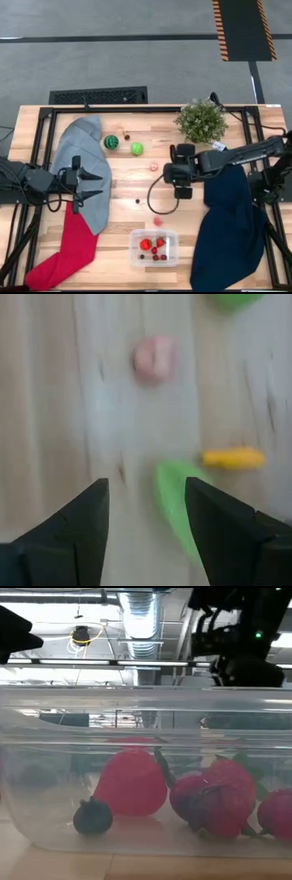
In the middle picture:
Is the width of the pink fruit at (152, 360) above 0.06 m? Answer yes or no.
No
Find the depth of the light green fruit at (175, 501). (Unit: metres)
0.188 m from the camera.
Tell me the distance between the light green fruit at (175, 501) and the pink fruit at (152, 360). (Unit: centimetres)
About 10.3 cm apart.
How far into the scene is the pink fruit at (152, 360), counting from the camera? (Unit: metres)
Estimated at 0.192 m.
